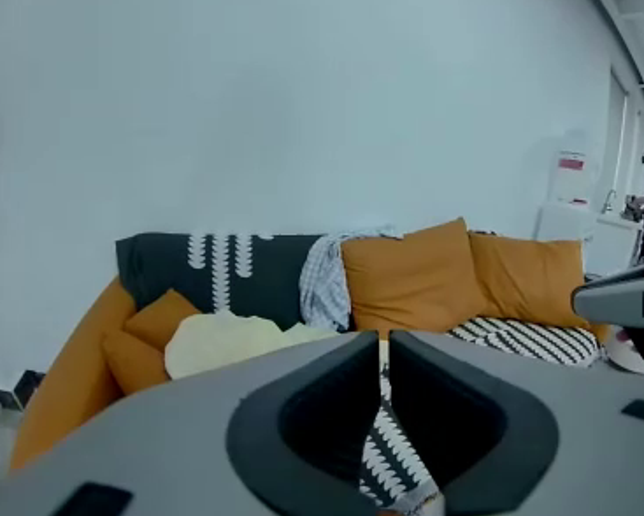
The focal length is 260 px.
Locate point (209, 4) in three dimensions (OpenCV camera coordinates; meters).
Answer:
(-0.355, -0.664, 0.523)

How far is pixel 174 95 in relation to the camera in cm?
60.6

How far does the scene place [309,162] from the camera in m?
0.780

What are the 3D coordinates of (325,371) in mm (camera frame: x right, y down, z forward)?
(0, 36, 84)

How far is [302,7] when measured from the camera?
23.07 inches

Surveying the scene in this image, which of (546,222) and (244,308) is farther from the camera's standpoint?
(546,222)

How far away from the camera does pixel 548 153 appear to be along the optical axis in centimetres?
112.6

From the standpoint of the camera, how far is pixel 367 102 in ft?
2.477

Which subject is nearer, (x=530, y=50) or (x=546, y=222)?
(x=530, y=50)

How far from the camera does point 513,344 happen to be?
0.728 meters

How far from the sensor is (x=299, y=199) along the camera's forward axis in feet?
2.664

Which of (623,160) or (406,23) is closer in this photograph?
(406,23)

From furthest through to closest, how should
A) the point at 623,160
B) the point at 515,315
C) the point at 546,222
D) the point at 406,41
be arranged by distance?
the point at 623,160
the point at 546,222
the point at 515,315
the point at 406,41

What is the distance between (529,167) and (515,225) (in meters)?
0.339

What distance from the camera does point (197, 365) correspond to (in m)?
0.417

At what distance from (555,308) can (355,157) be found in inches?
36.35

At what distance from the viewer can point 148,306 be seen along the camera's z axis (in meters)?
0.623

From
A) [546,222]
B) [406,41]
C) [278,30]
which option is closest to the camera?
[278,30]

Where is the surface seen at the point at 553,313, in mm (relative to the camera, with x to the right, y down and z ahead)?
(832, 251, 766)

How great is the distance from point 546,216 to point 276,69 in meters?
1.615

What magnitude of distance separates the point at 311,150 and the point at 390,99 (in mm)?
334

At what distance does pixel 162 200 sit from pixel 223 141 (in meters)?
0.236

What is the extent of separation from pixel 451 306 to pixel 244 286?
625 millimetres
